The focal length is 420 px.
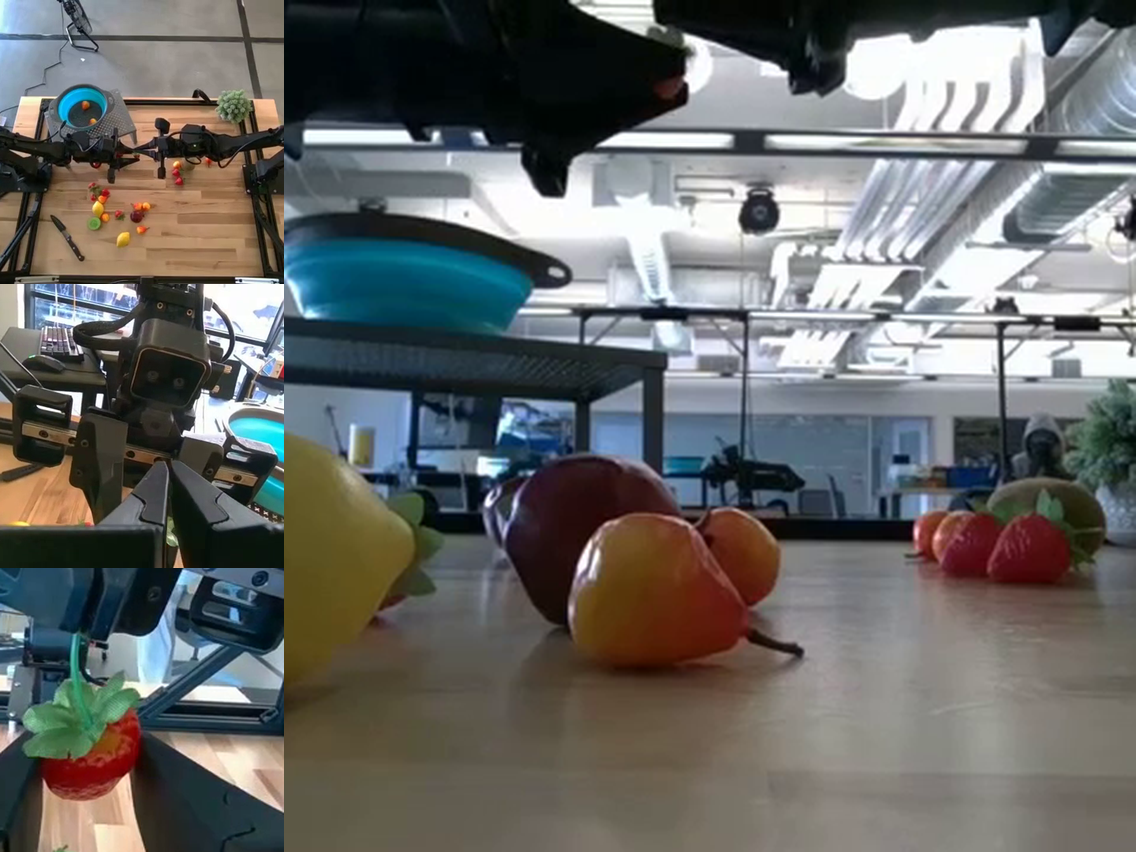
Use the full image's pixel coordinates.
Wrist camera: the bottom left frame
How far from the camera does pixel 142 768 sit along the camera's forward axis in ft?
0.311

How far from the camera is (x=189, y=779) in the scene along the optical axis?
82mm

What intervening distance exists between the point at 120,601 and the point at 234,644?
86 millimetres

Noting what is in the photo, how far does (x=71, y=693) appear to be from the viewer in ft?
0.339

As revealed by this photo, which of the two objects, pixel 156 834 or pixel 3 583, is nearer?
pixel 156 834

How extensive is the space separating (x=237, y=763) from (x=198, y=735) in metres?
0.078

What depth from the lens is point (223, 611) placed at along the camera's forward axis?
18.1cm

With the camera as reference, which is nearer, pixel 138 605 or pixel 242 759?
pixel 138 605

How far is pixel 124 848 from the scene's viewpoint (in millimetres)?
428

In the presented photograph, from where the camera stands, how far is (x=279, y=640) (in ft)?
0.606

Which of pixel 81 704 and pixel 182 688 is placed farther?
pixel 182 688

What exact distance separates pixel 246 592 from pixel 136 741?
3.88 inches

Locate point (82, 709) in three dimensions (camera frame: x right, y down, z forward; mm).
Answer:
(-15, 0, 102)

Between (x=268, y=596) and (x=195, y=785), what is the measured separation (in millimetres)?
119

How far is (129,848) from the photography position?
0.430 m

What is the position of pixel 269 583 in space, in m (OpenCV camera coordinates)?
(0.047, -0.049, 0.170)

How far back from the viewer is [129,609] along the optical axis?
0.145m

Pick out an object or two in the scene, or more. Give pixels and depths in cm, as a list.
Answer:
- red strawberry [90, 759]: 9.7 cm
